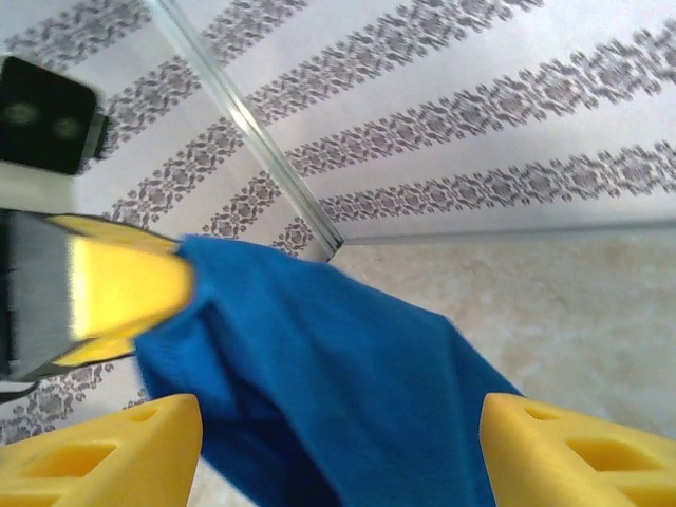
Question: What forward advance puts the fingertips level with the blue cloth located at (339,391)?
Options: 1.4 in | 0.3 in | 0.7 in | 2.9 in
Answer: 1.4 in

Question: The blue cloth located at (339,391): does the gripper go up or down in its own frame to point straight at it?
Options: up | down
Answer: down

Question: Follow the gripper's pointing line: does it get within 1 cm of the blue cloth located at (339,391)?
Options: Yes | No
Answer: No

